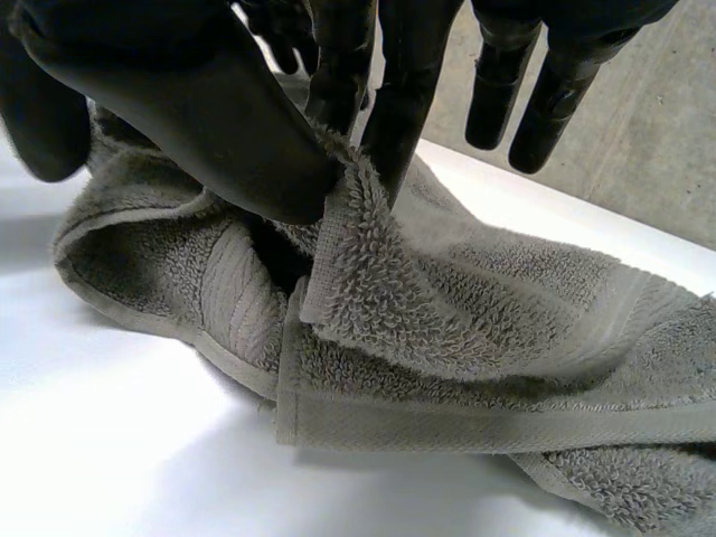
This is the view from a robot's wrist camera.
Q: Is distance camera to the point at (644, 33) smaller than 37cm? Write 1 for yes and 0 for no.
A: 0
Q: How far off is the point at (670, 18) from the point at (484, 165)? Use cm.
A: Approximately 28.5cm.
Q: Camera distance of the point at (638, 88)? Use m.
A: Approximately 0.563m.
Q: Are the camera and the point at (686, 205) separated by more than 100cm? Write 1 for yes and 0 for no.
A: 0
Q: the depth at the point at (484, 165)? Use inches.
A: Approximately 28.0in.
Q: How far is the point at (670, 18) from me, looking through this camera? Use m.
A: Approximately 0.528m.
